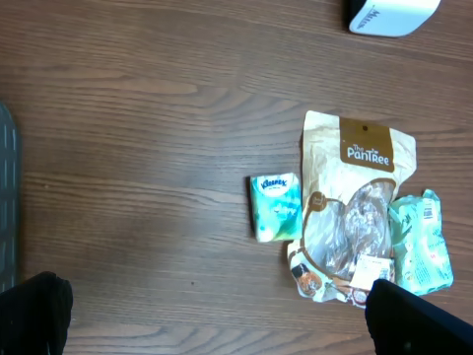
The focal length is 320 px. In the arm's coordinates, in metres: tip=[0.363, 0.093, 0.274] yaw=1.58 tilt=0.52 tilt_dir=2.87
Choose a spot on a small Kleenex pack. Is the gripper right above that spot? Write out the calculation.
Small Kleenex pack: at (276, 207)
Going straight down, the gripper lands at: (177, 218)
Gap right in the image ≈ 0.109 m
Gap up in the image ≈ 0.013 m
Image right, in the arm's axes = (cos(yaw), sin(yaw)) = (cos(1.58), sin(1.58)) = (-0.009, 1.000)
Image up, in the arm's axes = (-sin(yaw), cos(yaw)) = (-1.000, -0.009)
Move = gap right · image right + gap up · image up = 0.109 · (-0.009, 1.000) + 0.013 · (-1.000, -0.009) = (-0.014, 0.109) m
Goal = tip + move = (0.363, 0.093) + (-0.014, 0.109) = (0.349, 0.202) m
Length of the move = √((-0.014)² + 0.109²) = 0.110 m
Lined up (within 0.02 m)? 0.110 ≥ 0.02, so no
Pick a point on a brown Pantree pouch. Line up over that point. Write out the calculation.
Brown Pantree pouch: at (360, 158)
Going straight down, the gripper lands at: (177, 218)
Gap right in the image ≈ 0.214 m
Gap up in the image ≈ 0.071 m
Image right, in the arm's axes = (cos(yaw), sin(yaw)) = (cos(1.58), sin(1.58)) = (-0.009, 1.000)
Image up, in the arm's axes = (-sin(yaw), cos(yaw)) = (-1.000, -0.009)
Move = gap right · image right + gap up · image up = 0.214 · (-0.009, 1.000) + 0.071 · (-1.000, -0.009) = (-0.073, 0.213) m
Goal = tip + move = (0.363, 0.093) + (-0.073, 0.213) = (0.290, 0.306) m
Length of the move = √((-0.073)² + 0.213²) = 0.225 m
Lined up before the move (within 0.02 m)? 0.225 ≥ 0.02, so no
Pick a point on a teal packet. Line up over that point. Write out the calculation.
Teal packet: at (419, 256)
Going straight down, the gripper lands at: (177, 218)
Gap right in the image ≈ 0.295 m
Gap up in the image ≈ -0.048 m
Image right, in the arm's axes = (cos(yaw), sin(yaw)) = (cos(1.58), sin(1.58)) = (-0.009, 1.000)
Image up, in the arm's axes = (-sin(yaw), cos(yaw)) = (-1.000, -0.009)
Move = gap right · image right + gap up · image up = 0.295 · (-0.009, 1.000) + (-0.048) · (-1.000, -0.009) = (0.045, 0.295) m
Goal = tip + move = (0.363, 0.093) + (0.045, 0.295) = (0.408, 0.388) m
Length of the move = √(0.045² + 0.295²) = 0.298 m
Lined up before the move (within 0.02 m)? 0.298 ≥ 0.02, so no
